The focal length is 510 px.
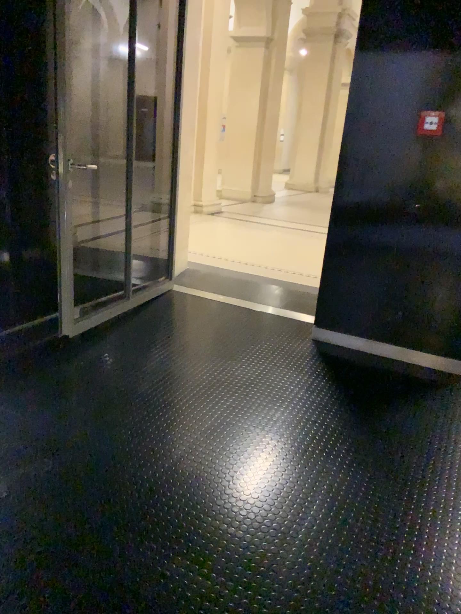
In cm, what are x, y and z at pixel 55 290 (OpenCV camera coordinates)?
(-107, -6, 313)

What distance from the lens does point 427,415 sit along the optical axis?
272cm

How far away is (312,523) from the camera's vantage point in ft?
6.42

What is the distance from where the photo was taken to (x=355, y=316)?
3439 millimetres

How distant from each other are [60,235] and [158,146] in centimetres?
126

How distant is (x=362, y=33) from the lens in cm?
299

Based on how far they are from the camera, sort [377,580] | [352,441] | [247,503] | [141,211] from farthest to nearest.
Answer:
[141,211] → [352,441] → [247,503] → [377,580]

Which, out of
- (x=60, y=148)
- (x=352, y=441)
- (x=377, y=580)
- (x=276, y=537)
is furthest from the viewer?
(x=60, y=148)

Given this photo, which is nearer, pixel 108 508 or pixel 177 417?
pixel 108 508

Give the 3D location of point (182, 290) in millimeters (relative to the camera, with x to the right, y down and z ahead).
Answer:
(-404, -86, 4387)

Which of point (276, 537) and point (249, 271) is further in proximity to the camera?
point (249, 271)

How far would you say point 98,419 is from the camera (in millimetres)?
2521

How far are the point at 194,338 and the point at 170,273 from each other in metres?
1.04

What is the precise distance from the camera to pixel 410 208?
122 inches

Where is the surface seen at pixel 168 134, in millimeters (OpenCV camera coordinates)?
(-474, -1281, 3939)

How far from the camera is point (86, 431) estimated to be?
7.96 feet

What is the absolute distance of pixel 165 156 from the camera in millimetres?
3975

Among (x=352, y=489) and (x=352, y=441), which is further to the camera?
(x=352, y=441)

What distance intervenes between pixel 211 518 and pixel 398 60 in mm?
2638

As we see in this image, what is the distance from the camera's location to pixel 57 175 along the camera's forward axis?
2.89 meters

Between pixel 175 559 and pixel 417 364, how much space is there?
2.04m

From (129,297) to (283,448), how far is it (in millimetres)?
1828

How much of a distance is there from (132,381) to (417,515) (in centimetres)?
160
